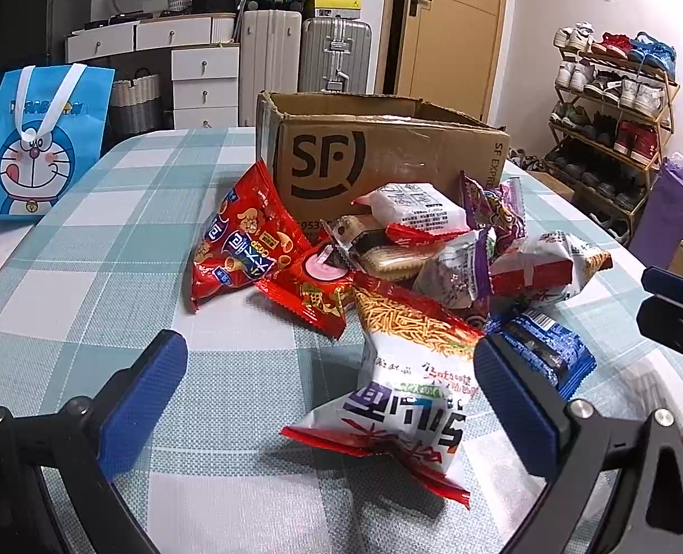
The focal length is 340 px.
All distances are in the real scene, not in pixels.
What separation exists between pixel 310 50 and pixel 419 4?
3.585 feet

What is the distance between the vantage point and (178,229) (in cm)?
34.7

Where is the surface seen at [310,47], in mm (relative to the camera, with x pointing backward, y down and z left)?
(-1839, -1464, 190)

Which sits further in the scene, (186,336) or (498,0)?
(498,0)

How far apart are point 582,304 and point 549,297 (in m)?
0.103

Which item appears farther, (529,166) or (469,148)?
(529,166)

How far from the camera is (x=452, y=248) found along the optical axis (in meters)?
0.213

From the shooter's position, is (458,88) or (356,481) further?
(458,88)

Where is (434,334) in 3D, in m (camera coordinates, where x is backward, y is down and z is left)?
(-0.183, 0.032, -0.051)

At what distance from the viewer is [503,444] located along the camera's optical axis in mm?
186

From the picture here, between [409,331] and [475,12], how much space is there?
3212 mm

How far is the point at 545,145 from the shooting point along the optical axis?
229.9 centimetres

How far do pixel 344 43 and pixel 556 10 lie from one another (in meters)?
1.859

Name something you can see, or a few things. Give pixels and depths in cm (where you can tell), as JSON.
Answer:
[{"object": "checked tablecloth", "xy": [78, 287], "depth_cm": 25.2}, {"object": "red chip bag", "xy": [240, 242], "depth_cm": 26.5}, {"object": "blue biscuit packet", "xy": [547, 348]}, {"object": "shoe rack", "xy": [614, 108]}, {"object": "open SF cardboard box", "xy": [374, 153], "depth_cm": 29.1}, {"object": "blue cartoon tote bag", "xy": [39, 142], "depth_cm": 43.3}]

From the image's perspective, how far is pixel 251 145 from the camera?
592mm

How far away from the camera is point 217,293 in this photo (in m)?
0.275

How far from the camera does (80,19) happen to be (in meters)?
1.311

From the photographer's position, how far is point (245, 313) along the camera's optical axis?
262 mm
